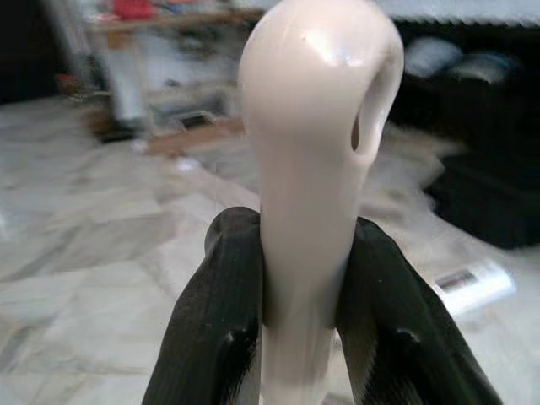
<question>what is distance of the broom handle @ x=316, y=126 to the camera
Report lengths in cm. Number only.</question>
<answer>5.8</answer>
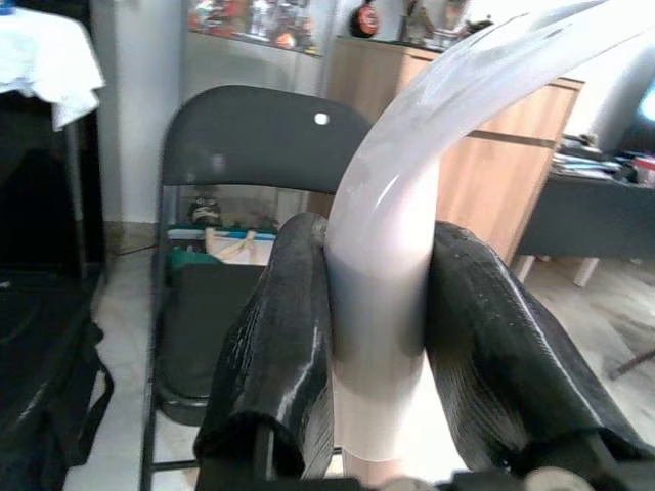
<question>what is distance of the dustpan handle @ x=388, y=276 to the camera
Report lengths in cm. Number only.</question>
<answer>7.2</answer>
